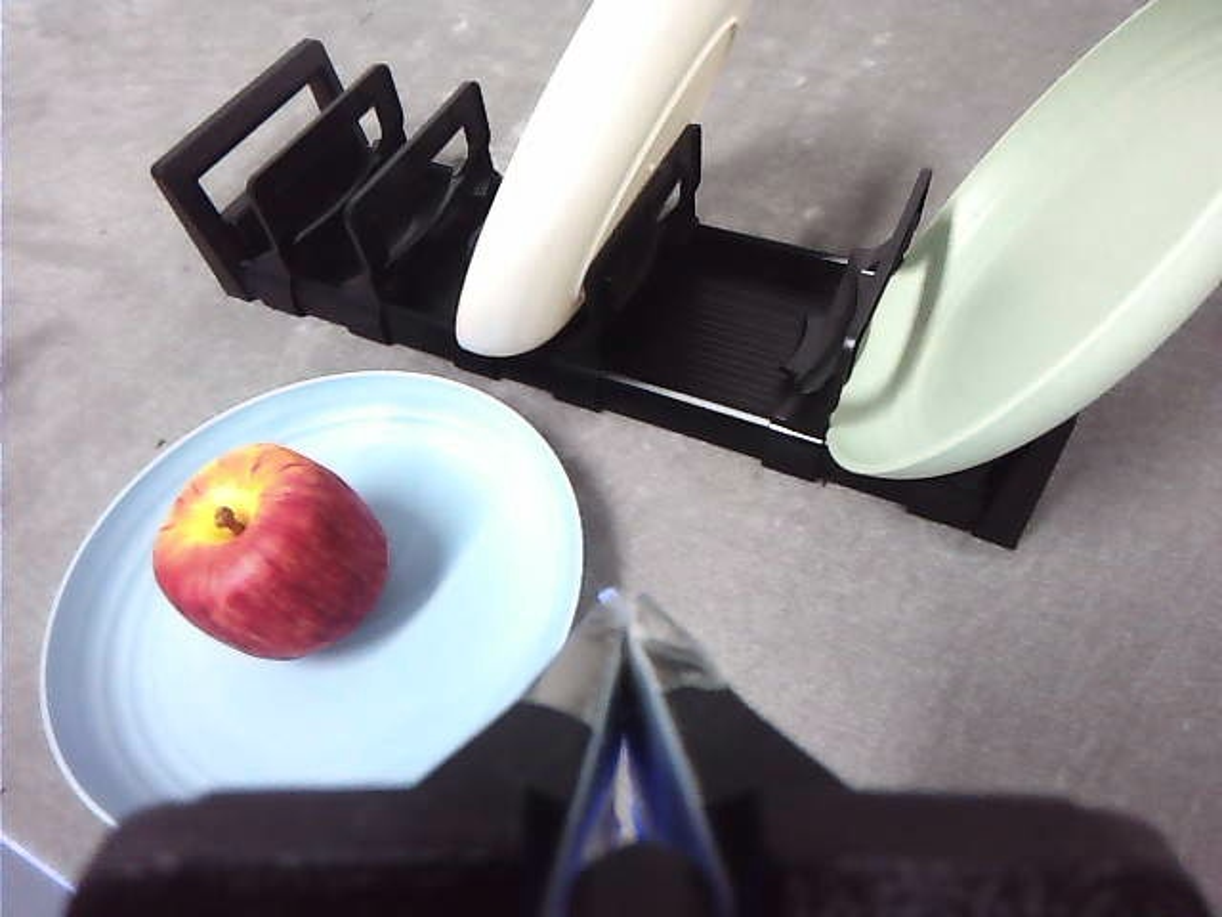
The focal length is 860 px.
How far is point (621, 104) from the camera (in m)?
0.250
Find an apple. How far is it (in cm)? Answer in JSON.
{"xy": [270, 553], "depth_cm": 27.7}
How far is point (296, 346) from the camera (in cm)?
42.9
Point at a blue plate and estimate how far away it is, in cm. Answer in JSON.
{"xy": [159, 715], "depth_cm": 31.2}
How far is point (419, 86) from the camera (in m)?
0.559
